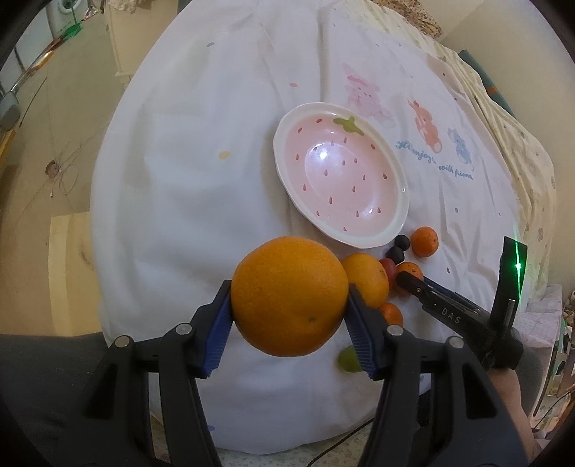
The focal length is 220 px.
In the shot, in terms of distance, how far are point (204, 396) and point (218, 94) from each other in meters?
0.31

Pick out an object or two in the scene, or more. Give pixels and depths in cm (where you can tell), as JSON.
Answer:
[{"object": "floor", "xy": [54, 179]}, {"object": "strawberry plate", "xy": [391, 230], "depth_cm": 25.1}]

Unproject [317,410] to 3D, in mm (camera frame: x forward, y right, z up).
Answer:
(171, 29, -184)

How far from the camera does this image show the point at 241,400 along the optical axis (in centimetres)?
15.4

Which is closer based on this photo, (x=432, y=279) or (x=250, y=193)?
(x=250, y=193)

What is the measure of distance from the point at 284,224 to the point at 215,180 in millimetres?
78

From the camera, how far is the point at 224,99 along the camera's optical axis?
0.21m

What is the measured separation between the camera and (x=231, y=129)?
0.686ft

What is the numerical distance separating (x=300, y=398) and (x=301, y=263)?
0.17 meters

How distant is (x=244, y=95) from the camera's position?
231 mm

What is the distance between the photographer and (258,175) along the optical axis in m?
0.21

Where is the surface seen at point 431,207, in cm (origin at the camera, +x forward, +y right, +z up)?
(31.8, 24.1, 3.9)

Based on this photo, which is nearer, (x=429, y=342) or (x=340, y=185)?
(x=429, y=342)

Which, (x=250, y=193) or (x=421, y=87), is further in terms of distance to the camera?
(x=421, y=87)

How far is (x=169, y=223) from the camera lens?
16.5 centimetres

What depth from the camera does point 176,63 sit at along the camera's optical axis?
0.650ft

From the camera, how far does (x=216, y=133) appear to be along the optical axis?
0.652 ft

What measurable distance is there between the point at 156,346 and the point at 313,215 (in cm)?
18.0
